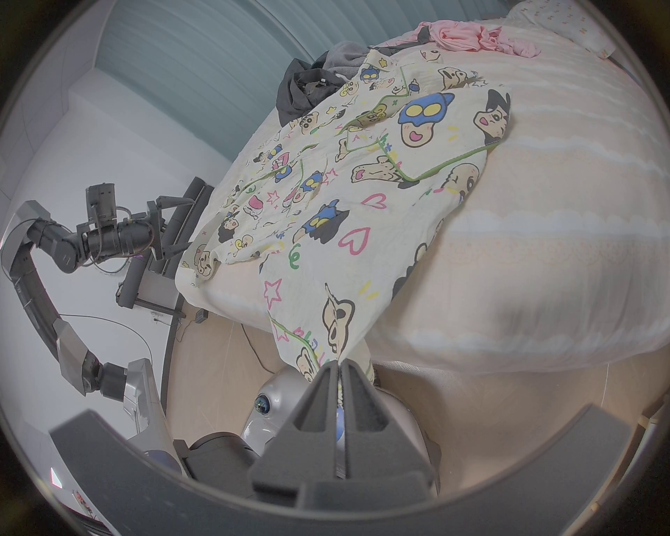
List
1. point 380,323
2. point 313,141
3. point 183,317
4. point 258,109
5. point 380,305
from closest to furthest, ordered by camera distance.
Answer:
point 380,305, point 380,323, point 313,141, point 258,109, point 183,317

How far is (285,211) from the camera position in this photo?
0.719 ft

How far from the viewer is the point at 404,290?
112mm

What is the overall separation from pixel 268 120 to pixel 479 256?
1.151 metres

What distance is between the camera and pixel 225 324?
1.113m

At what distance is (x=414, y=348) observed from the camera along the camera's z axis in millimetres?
110

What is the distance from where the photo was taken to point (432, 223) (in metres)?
0.098

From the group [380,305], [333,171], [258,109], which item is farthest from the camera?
[258,109]

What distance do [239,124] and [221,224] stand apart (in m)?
2.064

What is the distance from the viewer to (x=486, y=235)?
0.090m

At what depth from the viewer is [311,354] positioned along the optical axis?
0.114 m

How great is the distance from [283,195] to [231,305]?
0.611ft

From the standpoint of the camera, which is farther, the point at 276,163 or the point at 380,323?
the point at 276,163

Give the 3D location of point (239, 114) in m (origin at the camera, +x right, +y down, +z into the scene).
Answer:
(-0.986, -1.590, 1.377)

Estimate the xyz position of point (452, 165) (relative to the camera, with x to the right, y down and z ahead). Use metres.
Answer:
(0.087, -0.075, 0.107)

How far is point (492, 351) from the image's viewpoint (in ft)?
0.251

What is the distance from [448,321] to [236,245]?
0.285 metres

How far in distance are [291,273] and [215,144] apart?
2.663m

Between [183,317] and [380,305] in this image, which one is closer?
[380,305]

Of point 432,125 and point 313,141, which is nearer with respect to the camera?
point 432,125

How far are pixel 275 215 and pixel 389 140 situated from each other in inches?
6.65

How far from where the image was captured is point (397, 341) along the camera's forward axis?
11.5 centimetres

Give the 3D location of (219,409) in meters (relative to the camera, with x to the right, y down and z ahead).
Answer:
(-0.729, 0.892, 0.838)
